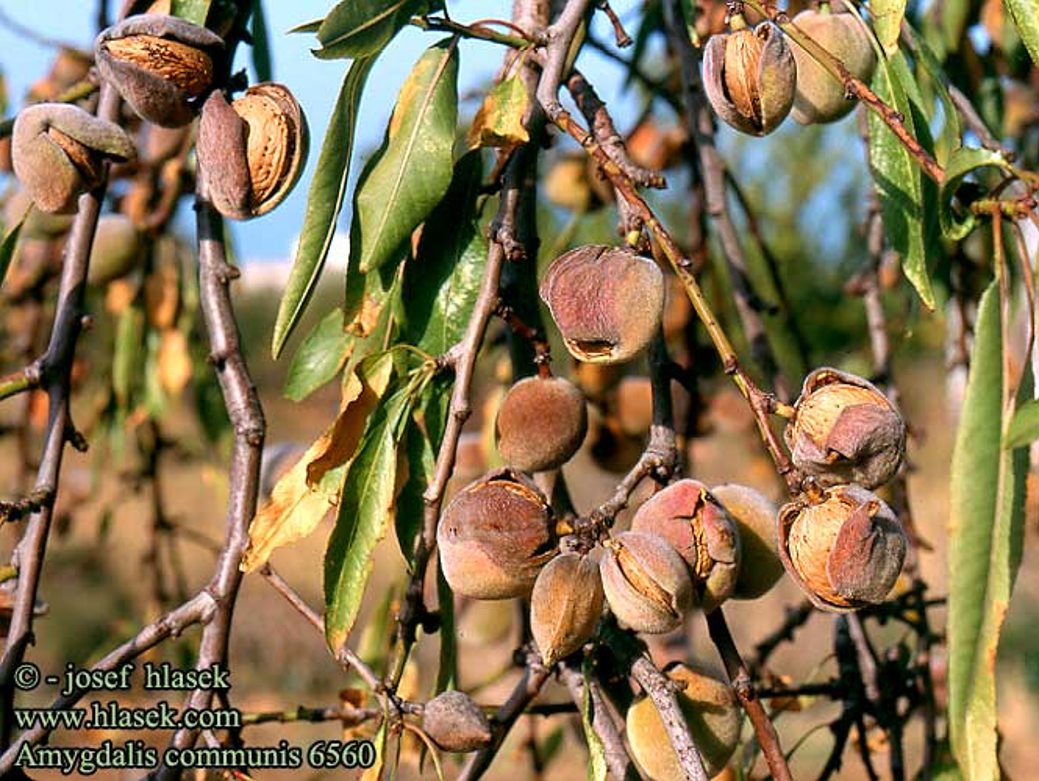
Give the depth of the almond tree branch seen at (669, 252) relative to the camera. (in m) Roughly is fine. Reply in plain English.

The estimated depth of the almond tree branch seen at (669, 252) from the camera is 0.46 meters.

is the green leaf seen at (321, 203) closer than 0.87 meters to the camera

Yes

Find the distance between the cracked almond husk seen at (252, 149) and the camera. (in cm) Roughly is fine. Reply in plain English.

The estimated depth of the cracked almond husk seen at (252, 149) from the camera is 51 centimeters.

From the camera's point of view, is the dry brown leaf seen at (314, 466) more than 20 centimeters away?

Yes

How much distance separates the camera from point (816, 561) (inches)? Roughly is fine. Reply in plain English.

The estimated depth of point (816, 561) from the camera is 18 inches.

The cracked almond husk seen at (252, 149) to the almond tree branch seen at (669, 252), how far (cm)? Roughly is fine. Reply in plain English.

As the crow flies, the cracked almond husk seen at (252, 149) to the almond tree branch seen at (669, 252) is 12 centimeters.

